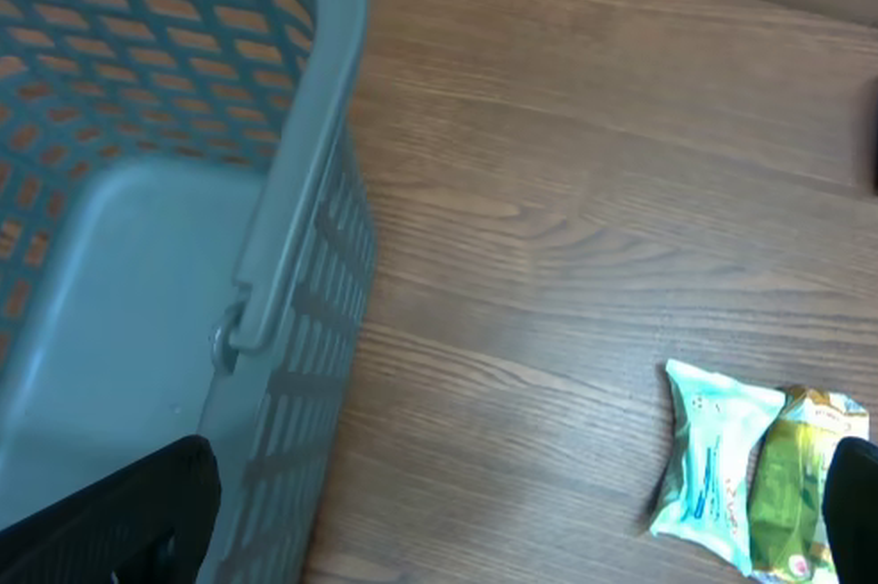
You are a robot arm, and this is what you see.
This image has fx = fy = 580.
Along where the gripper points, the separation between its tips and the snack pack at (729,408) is 25.8 centimetres.
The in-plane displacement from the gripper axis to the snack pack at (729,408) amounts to 15.6 centimetres right and 20.3 centimetres down.
